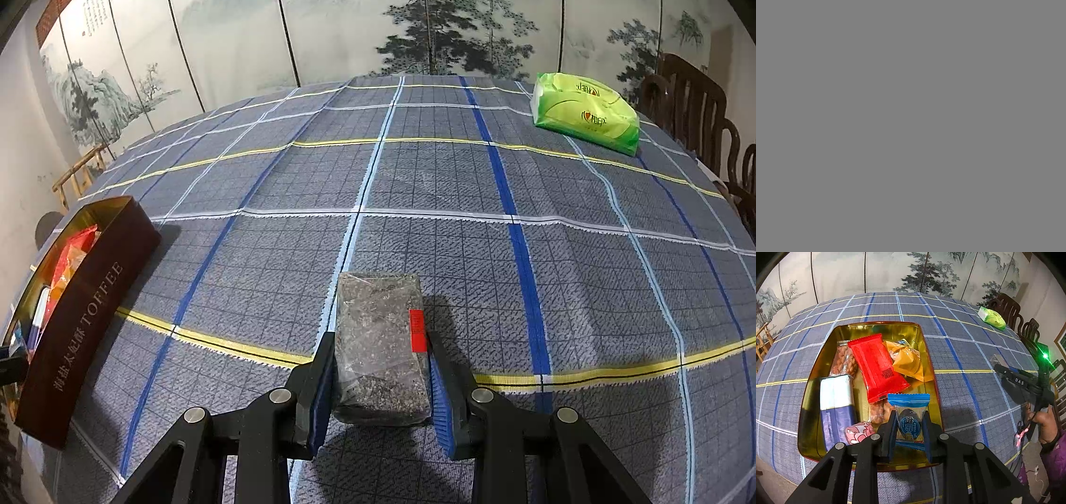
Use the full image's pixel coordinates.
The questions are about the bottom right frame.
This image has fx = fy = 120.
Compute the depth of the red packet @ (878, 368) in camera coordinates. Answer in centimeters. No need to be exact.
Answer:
16 centimeters from the camera.
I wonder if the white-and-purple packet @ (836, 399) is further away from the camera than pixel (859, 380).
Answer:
No.
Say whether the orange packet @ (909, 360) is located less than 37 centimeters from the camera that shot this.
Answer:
Yes.
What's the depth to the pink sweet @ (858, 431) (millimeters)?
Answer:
I'd say 114 millimeters.
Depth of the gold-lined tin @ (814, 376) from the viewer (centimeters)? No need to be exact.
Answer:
Approximately 13 centimeters.
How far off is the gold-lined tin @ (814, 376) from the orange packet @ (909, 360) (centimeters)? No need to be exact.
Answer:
Looks like 15 centimeters.
